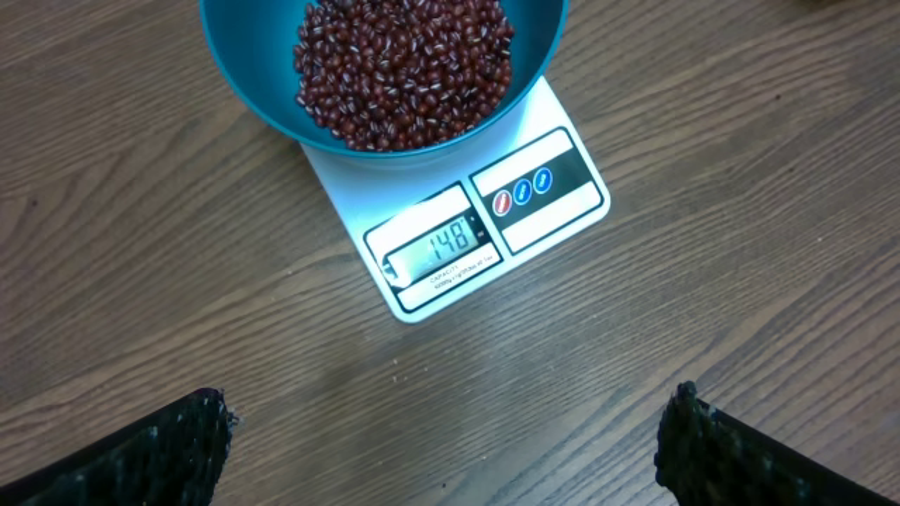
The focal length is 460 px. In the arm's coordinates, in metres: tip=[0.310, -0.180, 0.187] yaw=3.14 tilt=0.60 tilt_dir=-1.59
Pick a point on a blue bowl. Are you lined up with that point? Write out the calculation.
Blue bowl: at (248, 26)
Where the gripper would land if it went straight down: (445, 350)
Error right in the image ≈ -0.101 m
Error up in the image ≈ 0.165 m
Image right, in the arm's axes = (cos(yaw), sin(yaw)) = (cos(3.14), sin(3.14)) = (-1.000, 0.002)
Image up, in the arm's axes = (-sin(yaw), cos(yaw)) = (-0.002, -1.000)
Move = error right × image right + error up × image up = -0.101 × (-1.000, 0.002) + 0.165 × (-0.002, -1.000) = (0.101, -0.165) m
Target = tip + move = (0.310, -0.180) + (0.101, -0.165) = (0.411, -0.345) m
Length of the move = √(0.101² + (-0.165)²) = 0.193 m
Lined up (within 0.02 m)? 0.193 ≥ 0.02, so no
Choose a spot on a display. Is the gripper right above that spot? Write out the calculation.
Display: at (452, 239)
Where the gripper would land if it went straight down: (445, 350)
Error right in the image ≈ 0.003 m
Error up in the image ≈ 0.067 m
Image right, in the arm's axes = (cos(yaw), sin(yaw)) = (cos(3.14), sin(3.14)) = (-1.000, 0.002)
Image up, in the arm's axes = (-sin(yaw), cos(yaw)) = (-0.002, -1.000)
Move = error right × image right + error up × image up = 0.003 × (-1.000, 0.002) + 0.067 × (-0.002, -1.000) = (-0.003, -0.067) m
Target = tip + move = (0.310, -0.180) + (-0.003, -0.067) = (0.307, -0.247) m
Length of the move = √((-0.003)² + (-0.067)²) = 0.067 m
Lined up (within 0.02 m)? 0.067 ≥ 0.02, so no
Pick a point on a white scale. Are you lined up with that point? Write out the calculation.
White scale: at (454, 211)
Where the gripper would land if it went straight down: (445, 350)
Error right in the image ≈ 0.005 m
Error up in the image ≈ 0.084 m
Image right, in the arm's axes = (cos(yaw), sin(yaw)) = (cos(3.14), sin(3.14)) = (-1.000, 0.002)
Image up, in the arm's axes = (-sin(yaw), cos(yaw)) = (-0.002, -1.000)
Move = error right × image right + error up × image up = 0.005 × (-1.000, 0.002) + 0.084 × (-0.002, -1.000) = (-0.005, -0.084) m
Target = tip + move = (0.310, -0.180) + (-0.005, -0.084) = (0.305, -0.264) m
Length of the move = √((-0.005)² + (-0.084)²) = 0.084 m
Lined up (within 0.02 m)? 0.084 ≥ 0.02, so no
